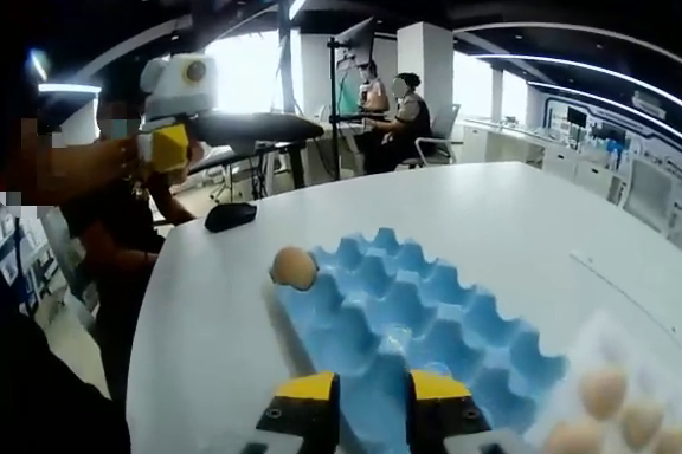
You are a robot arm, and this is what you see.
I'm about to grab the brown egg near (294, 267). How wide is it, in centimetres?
Approximately 3.8 cm.
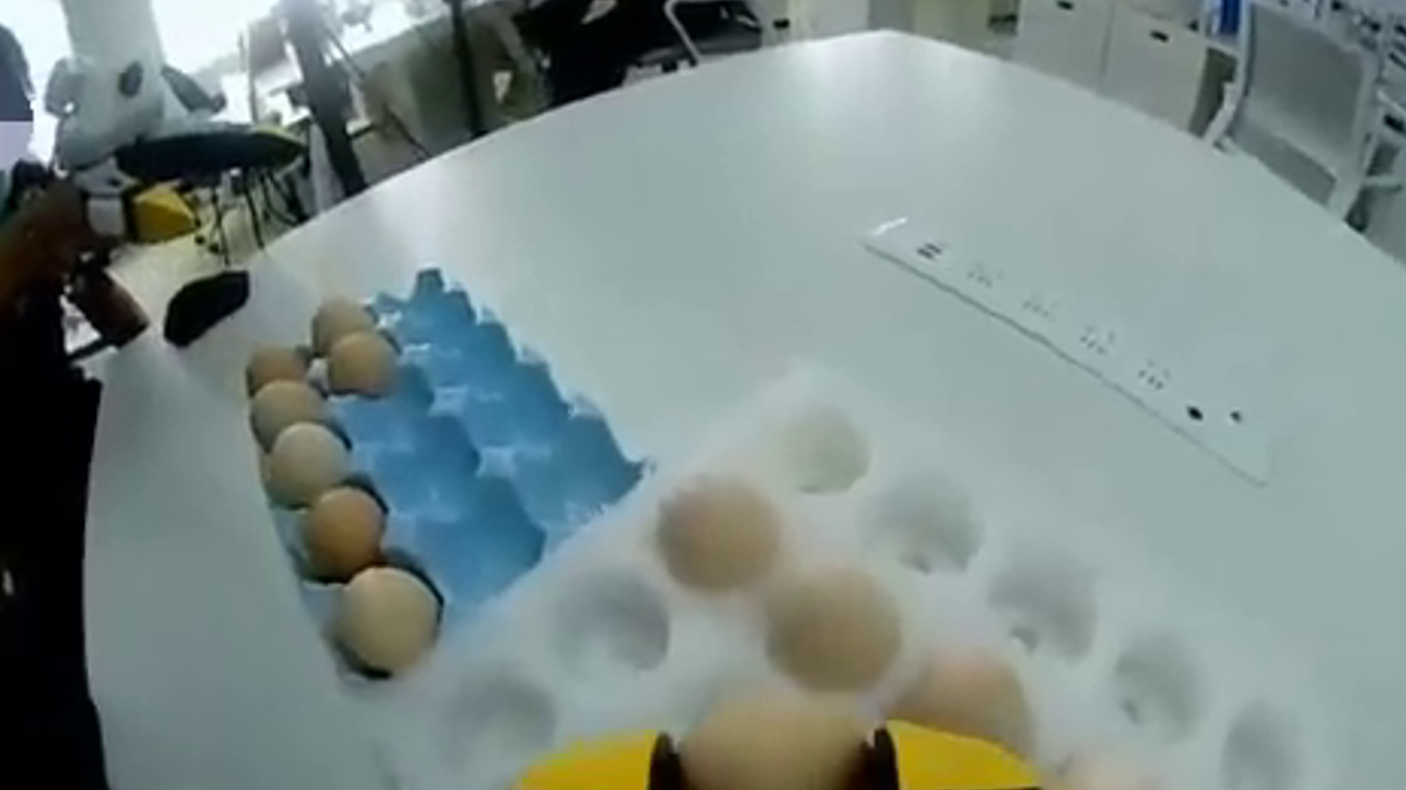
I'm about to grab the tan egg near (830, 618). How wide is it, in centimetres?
Approximately 4.1 cm.
